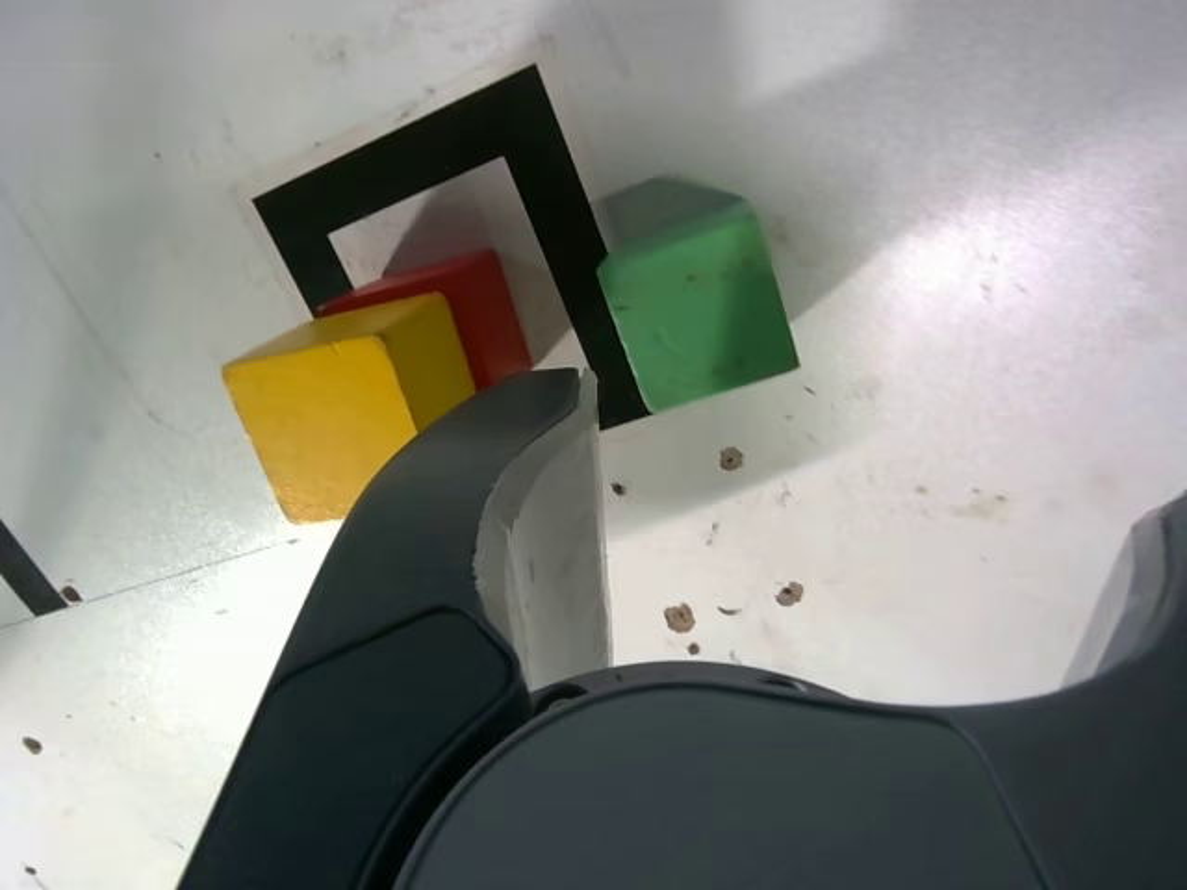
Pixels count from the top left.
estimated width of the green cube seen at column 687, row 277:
39 mm
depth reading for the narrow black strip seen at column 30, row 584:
300 mm
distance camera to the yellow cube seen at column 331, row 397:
153 mm
